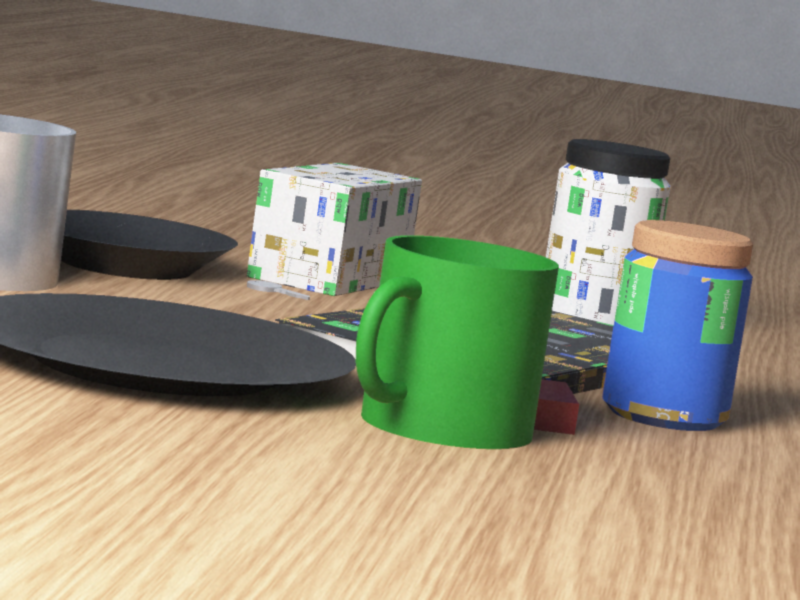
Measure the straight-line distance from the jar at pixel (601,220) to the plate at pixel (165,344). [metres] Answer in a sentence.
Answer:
That's roughly 0.35 m.
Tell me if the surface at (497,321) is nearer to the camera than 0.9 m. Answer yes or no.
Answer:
no
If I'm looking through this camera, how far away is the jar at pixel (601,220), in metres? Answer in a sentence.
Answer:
The camera is 1.57 m from the jar at pixel (601,220).
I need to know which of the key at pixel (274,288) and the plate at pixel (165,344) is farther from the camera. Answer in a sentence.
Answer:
The key is further.
